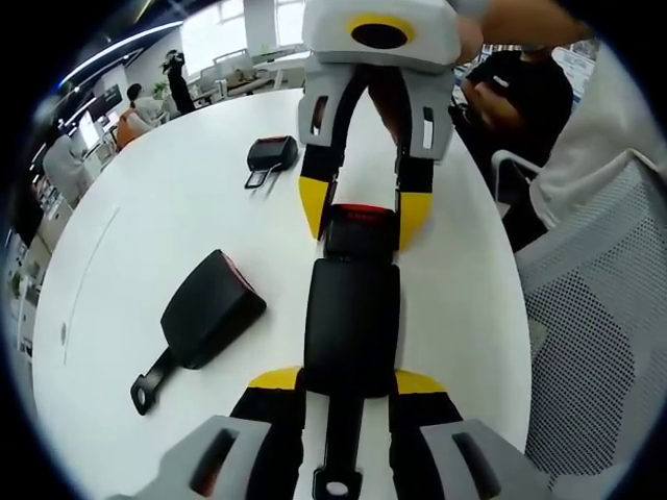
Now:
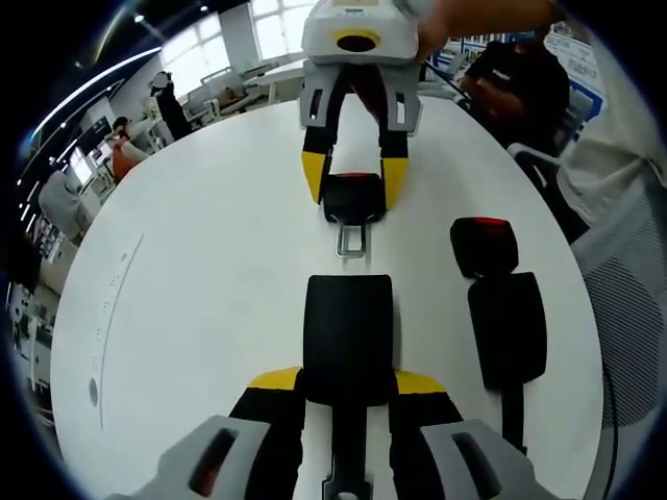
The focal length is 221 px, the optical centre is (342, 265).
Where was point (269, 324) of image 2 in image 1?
[168, 279]
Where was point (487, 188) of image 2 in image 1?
hidden
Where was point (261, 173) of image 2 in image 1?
[210, 158]
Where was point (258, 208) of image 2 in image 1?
[195, 189]
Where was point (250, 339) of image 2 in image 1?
[155, 289]
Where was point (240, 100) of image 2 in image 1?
[248, 83]
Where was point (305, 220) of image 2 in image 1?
[219, 200]
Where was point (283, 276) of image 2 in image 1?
[188, 244]
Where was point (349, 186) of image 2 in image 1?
moved
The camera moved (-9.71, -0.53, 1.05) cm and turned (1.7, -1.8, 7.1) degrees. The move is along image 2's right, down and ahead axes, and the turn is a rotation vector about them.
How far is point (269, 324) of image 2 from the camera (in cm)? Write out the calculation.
Match in image 1: (168, 279)
Lens distortion: too large to triangulate
Depth ≈ 14.7 cm
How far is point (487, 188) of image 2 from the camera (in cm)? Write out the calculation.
Match in image 1: hidden, so can't triangulate
Depth ≈ 20.5 cm
